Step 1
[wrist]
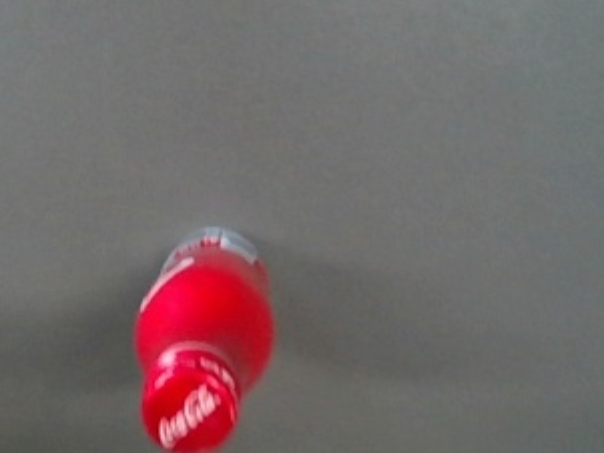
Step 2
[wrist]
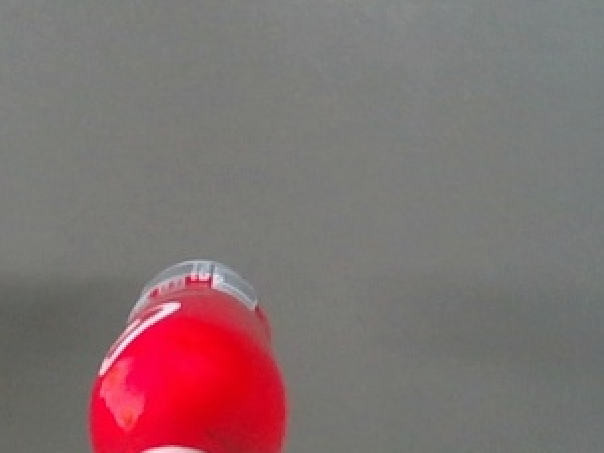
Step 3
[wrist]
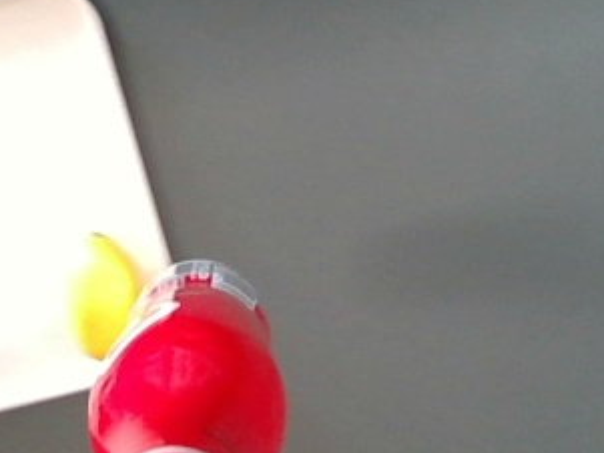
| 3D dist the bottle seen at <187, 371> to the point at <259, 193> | 35.6 cm. |
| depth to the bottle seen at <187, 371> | 16.3 cm. |
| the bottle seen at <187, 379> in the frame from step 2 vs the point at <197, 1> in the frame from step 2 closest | The bottle seen at <187, 379> in the frame from step 2. |
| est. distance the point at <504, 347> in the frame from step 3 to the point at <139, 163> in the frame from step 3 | 28.0 cm. |
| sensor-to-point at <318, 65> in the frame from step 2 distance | 50.5 cm. |
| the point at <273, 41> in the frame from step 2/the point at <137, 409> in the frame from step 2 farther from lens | The point at <273, 41> in the frame from step 2. |
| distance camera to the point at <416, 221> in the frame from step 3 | 53.0 cm. |
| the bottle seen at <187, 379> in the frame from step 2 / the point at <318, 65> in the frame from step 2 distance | 36.6 cm. |
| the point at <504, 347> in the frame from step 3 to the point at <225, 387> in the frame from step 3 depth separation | 38.5 cm. |
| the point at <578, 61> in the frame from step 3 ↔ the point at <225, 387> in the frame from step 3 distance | 43.2 cm. |
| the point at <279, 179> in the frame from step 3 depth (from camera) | 51.5 cm. |
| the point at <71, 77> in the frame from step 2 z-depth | 48.5 cm. |
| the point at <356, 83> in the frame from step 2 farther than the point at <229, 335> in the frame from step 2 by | 32.8 cm. |
